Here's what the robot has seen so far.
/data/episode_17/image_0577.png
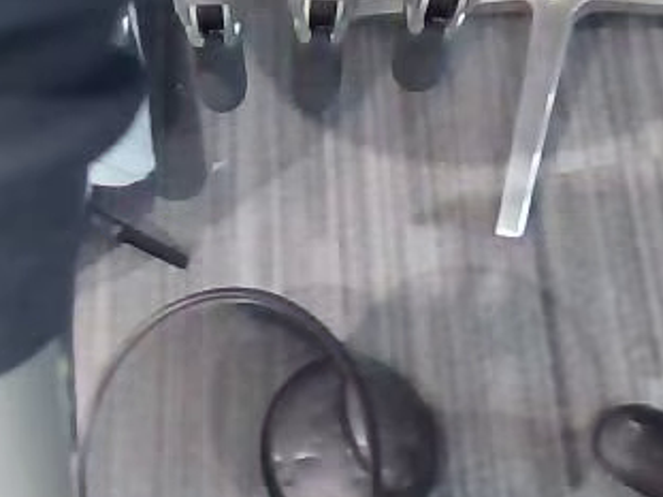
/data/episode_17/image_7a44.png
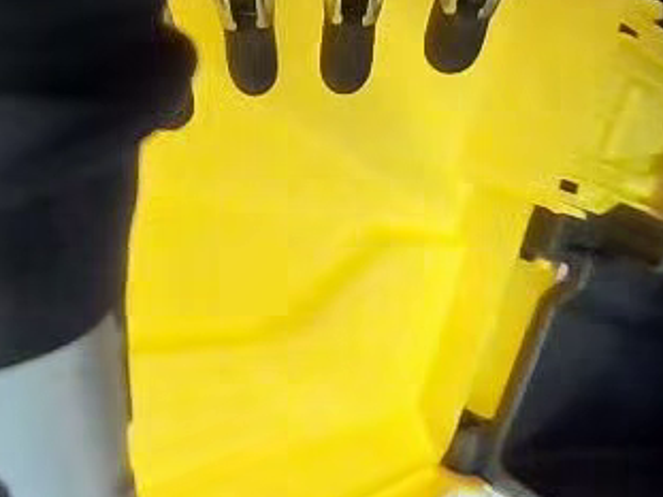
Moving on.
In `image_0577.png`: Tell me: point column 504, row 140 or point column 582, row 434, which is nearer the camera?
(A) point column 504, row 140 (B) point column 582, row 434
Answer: B
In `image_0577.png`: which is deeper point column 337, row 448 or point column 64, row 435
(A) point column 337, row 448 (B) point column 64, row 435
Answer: A
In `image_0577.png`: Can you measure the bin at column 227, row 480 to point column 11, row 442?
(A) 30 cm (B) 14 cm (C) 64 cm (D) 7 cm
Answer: C
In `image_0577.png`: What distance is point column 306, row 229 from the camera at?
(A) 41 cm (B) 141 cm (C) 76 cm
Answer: C
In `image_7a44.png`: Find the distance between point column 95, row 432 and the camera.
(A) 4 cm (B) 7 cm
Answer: B
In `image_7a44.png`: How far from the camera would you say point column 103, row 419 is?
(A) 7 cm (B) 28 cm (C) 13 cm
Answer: A
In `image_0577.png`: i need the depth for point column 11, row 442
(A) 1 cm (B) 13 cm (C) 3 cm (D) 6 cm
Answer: D
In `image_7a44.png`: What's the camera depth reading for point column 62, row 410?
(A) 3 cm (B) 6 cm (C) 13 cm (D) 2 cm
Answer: B
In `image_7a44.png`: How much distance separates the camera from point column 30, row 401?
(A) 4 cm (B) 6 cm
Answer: B
